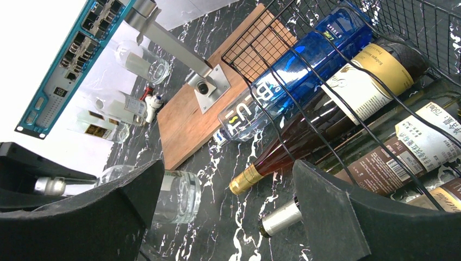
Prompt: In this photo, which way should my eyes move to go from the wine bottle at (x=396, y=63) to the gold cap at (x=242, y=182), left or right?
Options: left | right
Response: left

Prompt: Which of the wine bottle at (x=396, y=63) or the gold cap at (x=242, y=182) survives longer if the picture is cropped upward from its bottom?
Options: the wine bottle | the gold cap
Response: the wine bottle

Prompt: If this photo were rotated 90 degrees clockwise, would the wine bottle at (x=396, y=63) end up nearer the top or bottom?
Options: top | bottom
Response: bottom

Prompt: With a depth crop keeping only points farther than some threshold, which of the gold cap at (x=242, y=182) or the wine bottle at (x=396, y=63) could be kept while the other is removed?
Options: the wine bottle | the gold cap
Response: the gold cap

